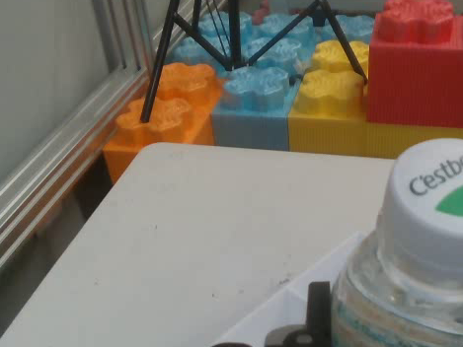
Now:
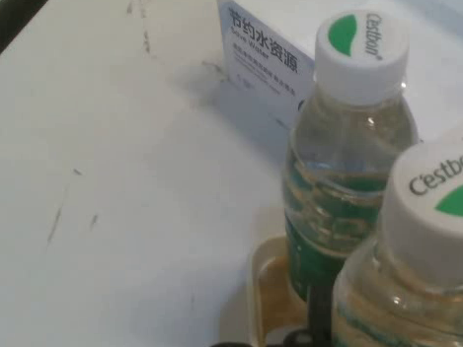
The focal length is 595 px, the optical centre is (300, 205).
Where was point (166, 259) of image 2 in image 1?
out of view
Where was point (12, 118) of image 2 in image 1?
out of view
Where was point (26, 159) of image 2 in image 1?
out of view
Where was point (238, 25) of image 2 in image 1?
out of view
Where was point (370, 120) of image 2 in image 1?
out of view
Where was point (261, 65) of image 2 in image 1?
out of view
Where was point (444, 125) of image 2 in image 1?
out of view
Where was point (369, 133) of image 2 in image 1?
out of view
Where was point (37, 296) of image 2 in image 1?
out of view
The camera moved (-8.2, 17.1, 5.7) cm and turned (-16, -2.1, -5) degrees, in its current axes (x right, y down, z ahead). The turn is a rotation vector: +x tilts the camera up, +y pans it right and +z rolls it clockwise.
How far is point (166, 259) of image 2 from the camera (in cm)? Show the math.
Match in image 1: out of view, so can't triangulate
Depth ~ 36.7 cm
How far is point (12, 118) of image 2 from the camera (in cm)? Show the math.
Match in image 1: out of view, so can't triangulate
Depth ~ 43.5 cm
